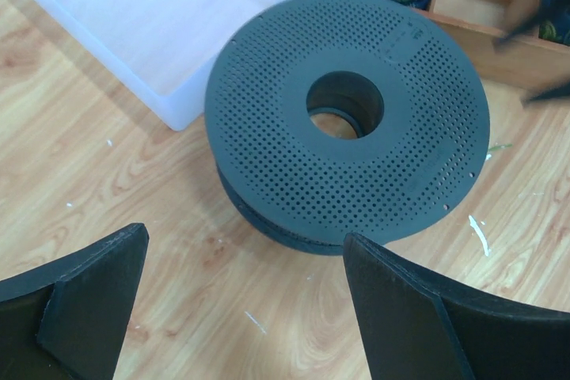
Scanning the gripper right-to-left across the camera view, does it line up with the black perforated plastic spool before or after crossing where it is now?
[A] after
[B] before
[B] before
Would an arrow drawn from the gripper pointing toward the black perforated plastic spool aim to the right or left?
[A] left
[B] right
[B] right
